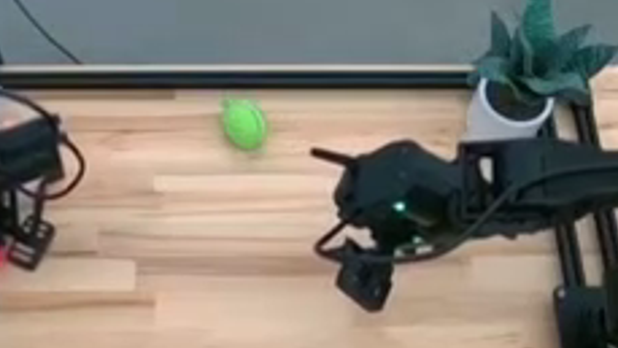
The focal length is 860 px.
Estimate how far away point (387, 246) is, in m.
0.86
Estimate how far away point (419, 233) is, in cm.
81.1
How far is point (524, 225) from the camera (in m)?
0.71
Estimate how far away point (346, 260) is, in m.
0.84
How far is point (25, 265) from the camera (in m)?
0.91
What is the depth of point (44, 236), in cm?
91.5
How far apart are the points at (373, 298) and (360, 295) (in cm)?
1.4
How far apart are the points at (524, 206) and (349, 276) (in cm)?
18.5
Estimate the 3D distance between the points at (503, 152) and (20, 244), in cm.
49.3
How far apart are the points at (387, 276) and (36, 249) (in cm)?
36.4
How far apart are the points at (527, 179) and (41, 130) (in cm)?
44.2
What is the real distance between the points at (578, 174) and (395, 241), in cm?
19.5
